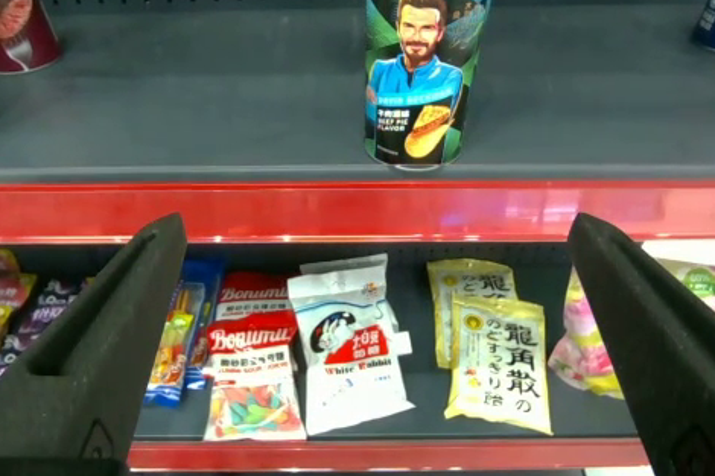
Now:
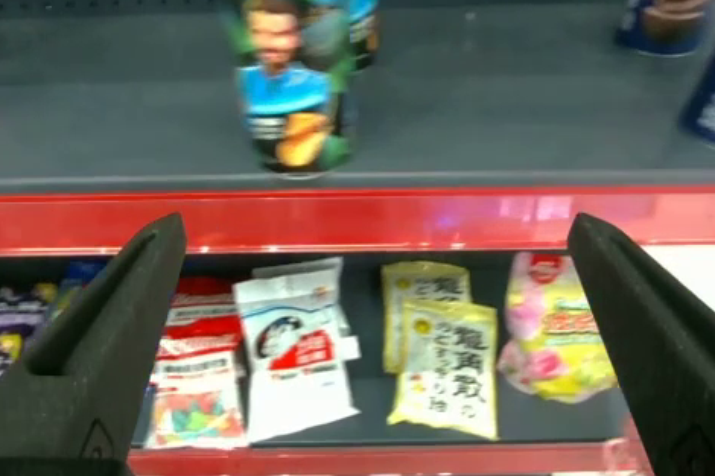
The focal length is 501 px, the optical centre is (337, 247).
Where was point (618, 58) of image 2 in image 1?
[694, 57]
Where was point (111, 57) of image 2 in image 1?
[197, 51]
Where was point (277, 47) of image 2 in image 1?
[422, 41]
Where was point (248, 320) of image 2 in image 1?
[302, 314]
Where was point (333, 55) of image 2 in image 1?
[471, 49]
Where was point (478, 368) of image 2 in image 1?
[530, 364]
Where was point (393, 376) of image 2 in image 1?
[447, 371]
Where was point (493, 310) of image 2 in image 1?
[540, 308]
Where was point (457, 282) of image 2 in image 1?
[502, 279]
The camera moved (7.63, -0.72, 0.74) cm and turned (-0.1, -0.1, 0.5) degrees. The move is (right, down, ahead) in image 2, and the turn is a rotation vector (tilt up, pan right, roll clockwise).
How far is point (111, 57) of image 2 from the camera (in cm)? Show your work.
Match in image 1: (197, 51)
Lens distortion: small
With the camera's turn undone = (197, 51) rotated by (0.1, 0.1, -0.5) degrees = (196, 51)
Disparity in x = 196 - 111 = 85 px
Pixels from centre = 196 - 337 = -141 px
Depth = (focal length × move right - pixels from centre × move ahead) / disparity = (501 × 7.63 - (-141) × 0.74) / 85 = (3822.63 - (-104.34)) / 85 = 3926.97 / 85 = 46.2 cm
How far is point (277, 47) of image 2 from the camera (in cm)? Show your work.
Match in image 1: (422, 41)
Lens distortion: small
With the camera's turn undone = (422, 41) rotated by (0.1, 0.1, -0.5) degrees = (421, 39)
Disparity in x = 421 - 277 = 144 px
Pixels from centre = 421 - 337 = 84 px
Depth = (focal length × move right - pixels from centre × move ahead) / disparity = (501 × 7.63 - 84 × 0.74) / 144 = (3822.63 - 62.16) / 144 = 3760.47 / 144 = 26.1 cm
